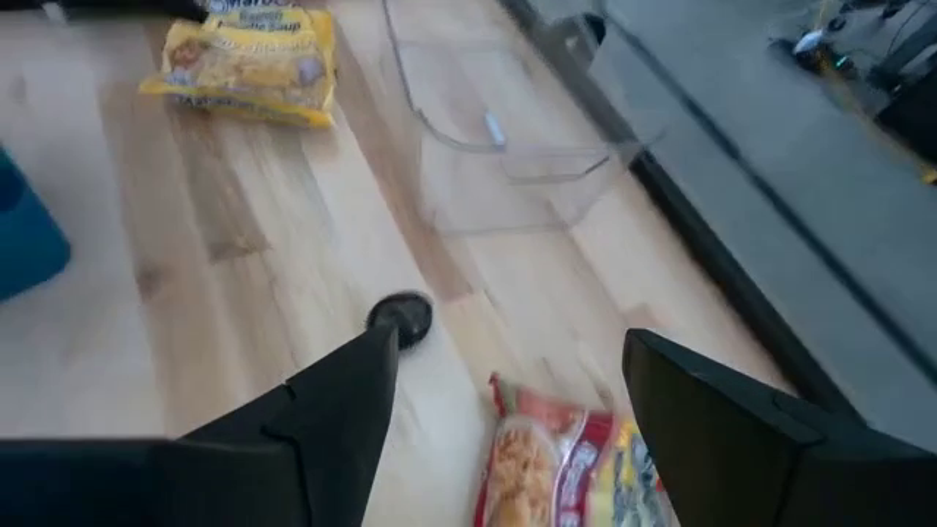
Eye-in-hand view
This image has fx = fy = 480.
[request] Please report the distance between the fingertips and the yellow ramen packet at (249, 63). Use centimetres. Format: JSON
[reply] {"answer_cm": 35.0}
